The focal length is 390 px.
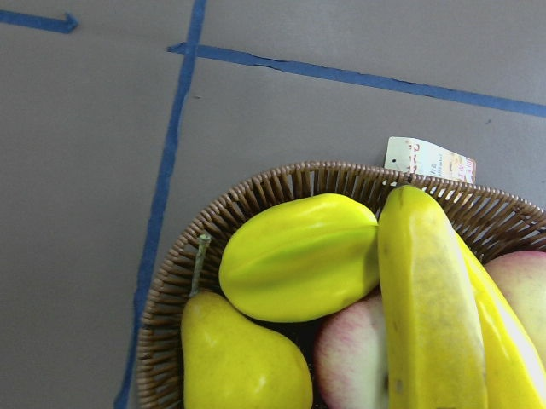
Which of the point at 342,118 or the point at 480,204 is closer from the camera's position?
the point at 480,204

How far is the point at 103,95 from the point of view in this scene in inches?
11.56

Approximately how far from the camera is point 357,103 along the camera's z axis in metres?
0.311

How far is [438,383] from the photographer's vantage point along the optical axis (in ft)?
0.577

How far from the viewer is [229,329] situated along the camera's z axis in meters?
0.213

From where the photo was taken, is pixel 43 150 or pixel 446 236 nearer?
pixel 446 236

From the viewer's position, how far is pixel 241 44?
0.309m

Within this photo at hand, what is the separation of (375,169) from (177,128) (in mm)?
148

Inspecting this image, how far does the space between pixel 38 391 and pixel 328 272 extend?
0.211 m

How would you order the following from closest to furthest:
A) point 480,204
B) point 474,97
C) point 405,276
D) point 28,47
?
point 405,276, point 480,204, point 28,47, point 474,97

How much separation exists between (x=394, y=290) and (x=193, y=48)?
0.231 metres

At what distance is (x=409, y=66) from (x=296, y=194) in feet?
0.497

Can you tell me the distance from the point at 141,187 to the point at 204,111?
7.4 cm

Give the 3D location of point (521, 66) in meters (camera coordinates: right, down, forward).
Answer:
(0.207, -0.114, 0.329)

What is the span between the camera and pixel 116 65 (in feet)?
0.977

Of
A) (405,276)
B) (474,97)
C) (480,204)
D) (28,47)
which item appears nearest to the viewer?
(405,276)

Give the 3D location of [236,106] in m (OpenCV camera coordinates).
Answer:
(-0.029, -0.074, 0.302)

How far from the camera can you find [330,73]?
1.025 feet

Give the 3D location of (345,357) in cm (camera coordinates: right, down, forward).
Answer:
(3.8, 8.1, 20.6)

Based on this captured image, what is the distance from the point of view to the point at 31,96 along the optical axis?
0.289m

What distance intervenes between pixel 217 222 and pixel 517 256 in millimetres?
190

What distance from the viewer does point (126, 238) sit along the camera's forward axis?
28.1 cm
